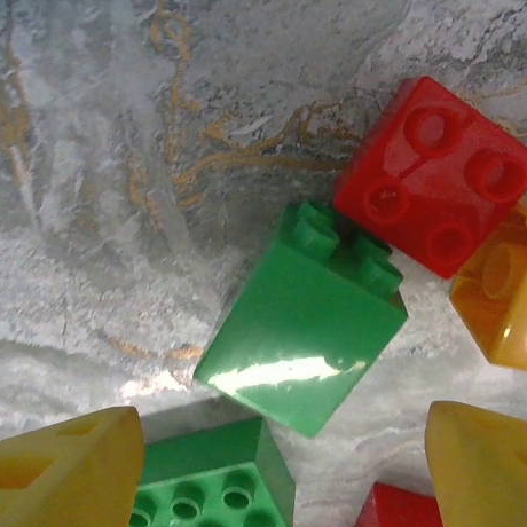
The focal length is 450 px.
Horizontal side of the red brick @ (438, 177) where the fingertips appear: left
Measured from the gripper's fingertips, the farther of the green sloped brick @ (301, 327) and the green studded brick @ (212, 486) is the green studded brick.
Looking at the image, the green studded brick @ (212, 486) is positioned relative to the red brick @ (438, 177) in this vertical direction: down.
